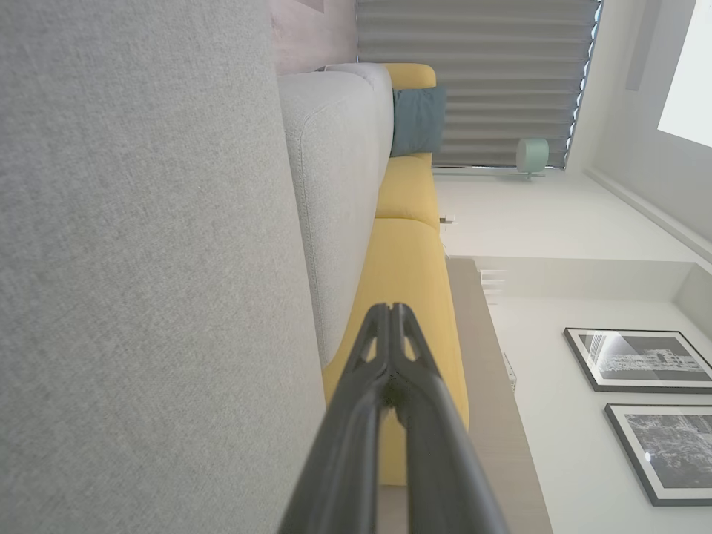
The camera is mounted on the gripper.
Q1. Tell me how far into the scene the surface at (504, 185) sits, measured from the camera. Roughly is fine.
A1. ~3.2 metres

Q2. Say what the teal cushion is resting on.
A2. The teal cushion is on the yellow and grey sofa.

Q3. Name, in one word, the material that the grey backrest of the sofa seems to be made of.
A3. Fabric

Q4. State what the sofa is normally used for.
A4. It is normally used for sitting or lounging on.

